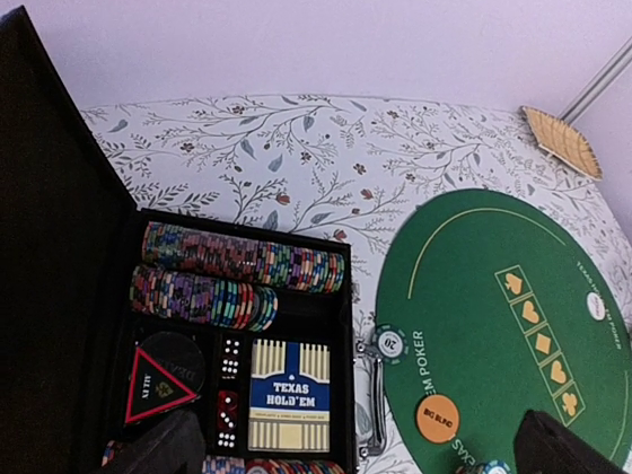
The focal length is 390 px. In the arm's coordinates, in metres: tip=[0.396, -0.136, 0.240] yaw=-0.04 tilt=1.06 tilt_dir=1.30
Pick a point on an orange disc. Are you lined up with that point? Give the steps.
Orange disc: pixel (437, 413)
Where the gripper would land, going straight down: (255, 448)
Error right in the picture ≈ 0.175 m
Error up in the picture ≈ 0.039 m
Picture right, in the arm's axes = (cos(yaw), sin(yaw)) = (cos(-0.04), sin(-0.04)) = (0.999, -0.040)
Picture up, in the arm's axes = (-sin(yaw), cos(yaw)) = (0.040, 0.999)
Move = error right × picture right + error up × picture up = 0.175 × (0.999, -0.040) + 0.039 × (0.040, 0.999) = (0.176, 0.032) m
New position = tip + move = (0.396, -0.136) + (0.176, 0.032) = (0.572, -0.104) m
Distance to move = √(0.176² + 0.032²) = 0.179 m
Lined up (within 0.02 m)? 0.179 ≥ 0.02, so no
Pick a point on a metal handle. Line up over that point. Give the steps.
Metal handle: pixel (375, 447)
Where the gripper would land, going straight down: (255, 448)
Error right in the picture ≈ 0.106 m
Error up in the picture ≈ 0.006 m
Picture right, in the arm's axes = (cos(yaw), sin(yaw)) = (cos(-0.04), sin(-0.04)) = (0.999, -0.040)
Picture up, in the arm's axes = (-sin(yaw), cos(yaw)) = (0.040, 0.999)
Move = error right × picture right + error up × picture up = 0.106 × (0.999, -0.040) + 0.006 × (0.040, 0.999) = (0.106, 0.002) m
New position = tip + move = (0.396, -0.136) + (0.106, 0.002) = (0.502, -0.134) m
Distance to move = √(0.106² + 0.002²) = 0.106 m
Lined up already (within 0.02 m)? 0.106 ≥ 0.02, so no
